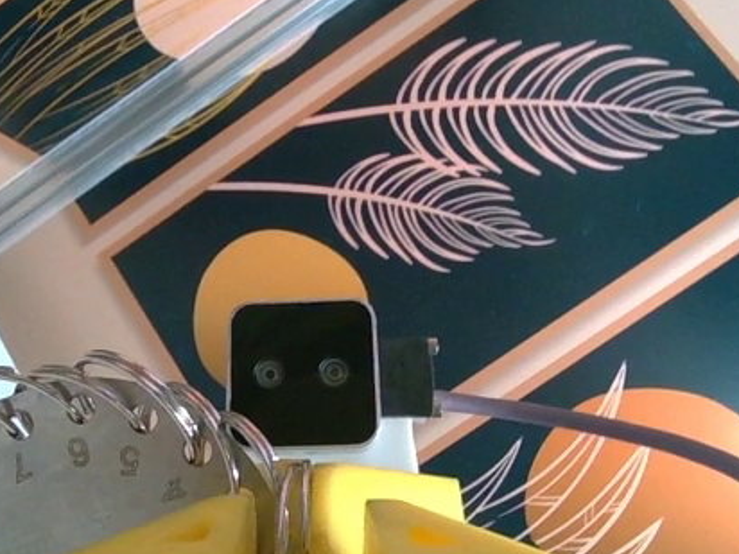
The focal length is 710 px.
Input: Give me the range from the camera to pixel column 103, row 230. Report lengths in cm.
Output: 73.7
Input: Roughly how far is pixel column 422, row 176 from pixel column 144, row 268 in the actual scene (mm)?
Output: 304
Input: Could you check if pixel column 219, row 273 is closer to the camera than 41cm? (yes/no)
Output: No
